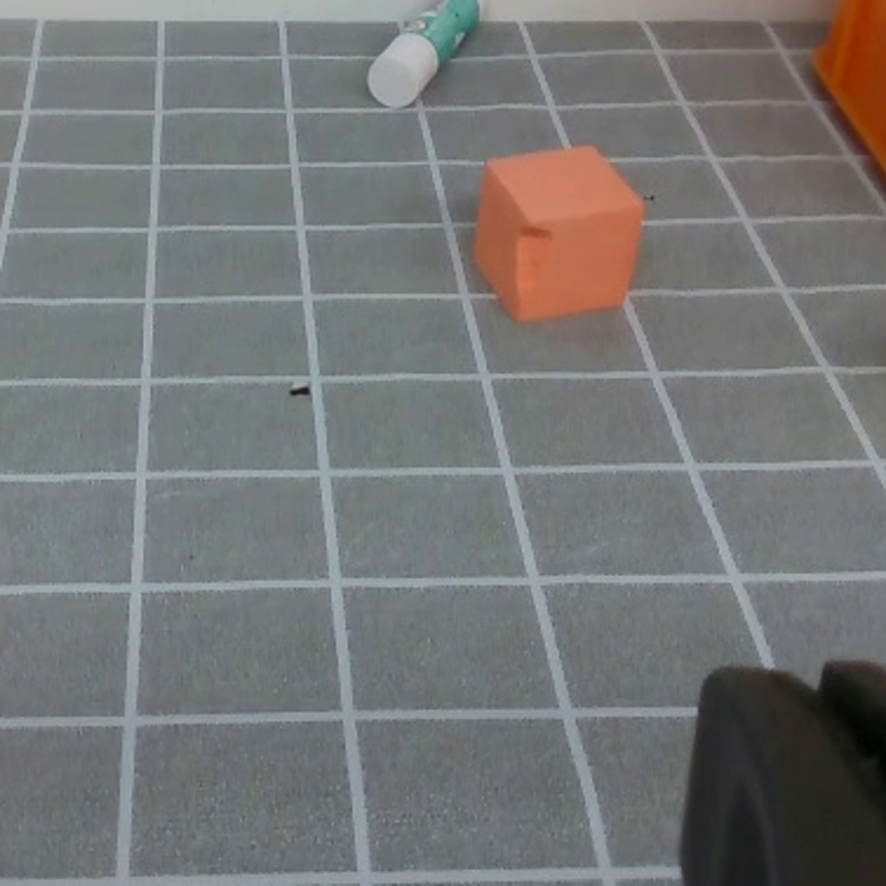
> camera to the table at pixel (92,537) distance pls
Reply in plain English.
Close to 14.2 in.
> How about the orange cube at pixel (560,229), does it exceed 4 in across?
no
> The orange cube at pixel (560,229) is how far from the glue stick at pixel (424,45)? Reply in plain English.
Approximately 5.8 in.
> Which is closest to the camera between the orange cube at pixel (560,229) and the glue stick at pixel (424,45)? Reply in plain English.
The orange cube is the nearer one.
